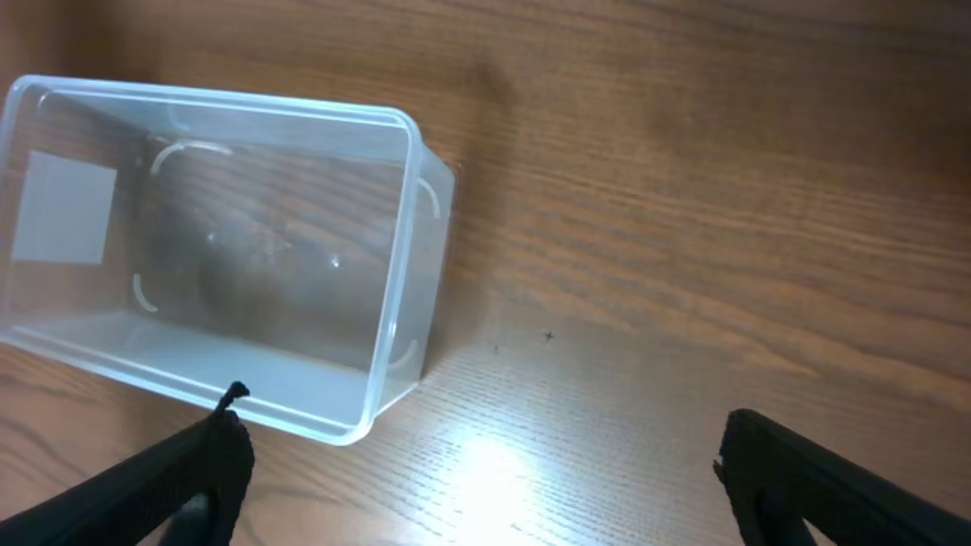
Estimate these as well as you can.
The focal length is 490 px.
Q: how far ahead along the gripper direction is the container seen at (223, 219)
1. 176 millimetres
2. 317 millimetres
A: 2.
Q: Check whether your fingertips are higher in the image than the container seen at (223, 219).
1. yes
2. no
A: 2.
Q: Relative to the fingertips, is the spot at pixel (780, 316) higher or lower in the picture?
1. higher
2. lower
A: 1.
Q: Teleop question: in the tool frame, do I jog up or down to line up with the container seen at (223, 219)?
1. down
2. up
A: 1.
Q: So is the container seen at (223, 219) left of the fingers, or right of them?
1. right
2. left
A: 2.
